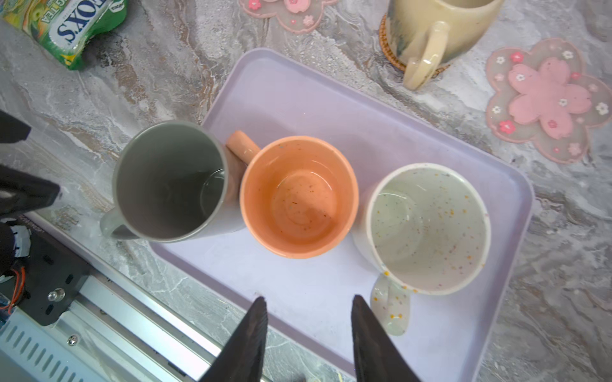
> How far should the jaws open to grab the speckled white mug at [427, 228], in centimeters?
9.1 centimeters
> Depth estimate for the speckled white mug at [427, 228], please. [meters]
0.233 meters
